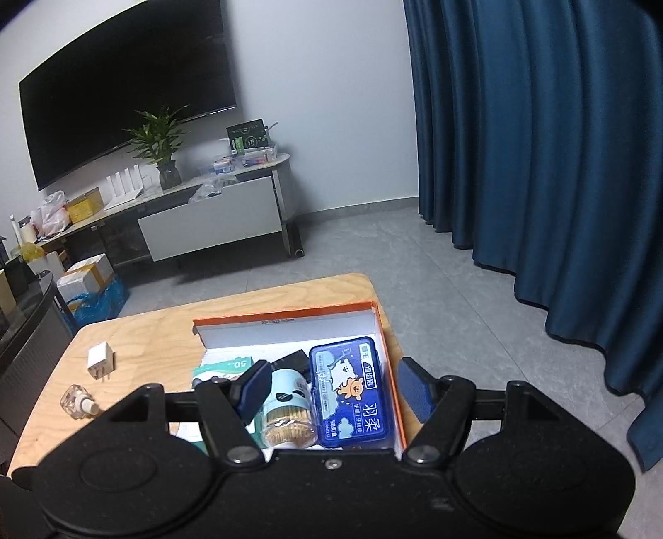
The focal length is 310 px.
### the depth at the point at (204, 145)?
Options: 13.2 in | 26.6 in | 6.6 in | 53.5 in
53.5 in

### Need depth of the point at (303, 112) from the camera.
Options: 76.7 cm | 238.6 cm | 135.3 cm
135.3 cm

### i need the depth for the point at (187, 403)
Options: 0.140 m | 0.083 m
0.083 m

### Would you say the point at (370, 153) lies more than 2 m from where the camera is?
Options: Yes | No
No

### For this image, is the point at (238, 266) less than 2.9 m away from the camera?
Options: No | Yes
Yes

